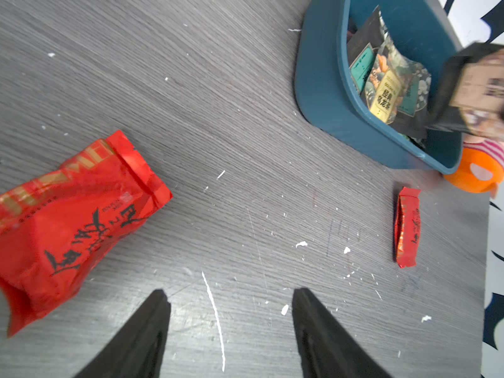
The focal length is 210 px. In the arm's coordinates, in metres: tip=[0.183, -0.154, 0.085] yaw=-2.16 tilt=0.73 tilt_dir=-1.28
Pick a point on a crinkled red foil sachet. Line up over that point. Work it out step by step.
Crinkled red foil sachet: pixel (59, 229)
Going straight down, the gripper lands at: (177, 262)
Offset right in the picture ≈ -0.068 m
Offset up in the picture ≈ 0.030 m
Picture right, in the arm's axes = (cos(yaw), sin(yaw)) = (cos(-2.16), sin(-2.16)) = (-0.556, -0.831)
Picture up, in the arm's axes = (-sin(yaw), cos(yaw)) = (0.831, -0.556)
Move = offset right · picture right + offset up · picture up = -0.068 · (-0.556, -0.831) + 0.030 · (0.831, -0.556) = (0.063, 0.040) m
Target = tip + move = (0.183, -0.154) + (0.063, 0.040) = (0.246, -0.114) m
Length of the move = √(0.063² + 0.040²) = 0.075 m
Already lined up (within 0.02 m)? 0.075 ≥ 0.02, so no
